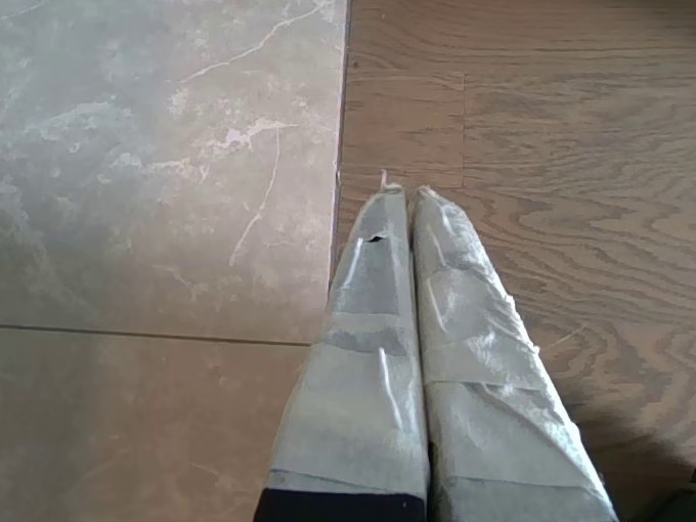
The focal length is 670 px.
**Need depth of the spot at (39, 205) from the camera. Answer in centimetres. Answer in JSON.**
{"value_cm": 70.1}

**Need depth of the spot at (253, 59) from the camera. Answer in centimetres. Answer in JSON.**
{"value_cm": 73.1}

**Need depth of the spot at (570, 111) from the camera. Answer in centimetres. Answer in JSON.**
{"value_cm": 71.3}

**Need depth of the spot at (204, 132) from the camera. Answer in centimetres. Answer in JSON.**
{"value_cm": 71.6}

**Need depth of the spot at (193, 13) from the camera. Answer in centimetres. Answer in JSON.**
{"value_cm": 74.3}

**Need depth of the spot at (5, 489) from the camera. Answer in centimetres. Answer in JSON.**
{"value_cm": 65.0}

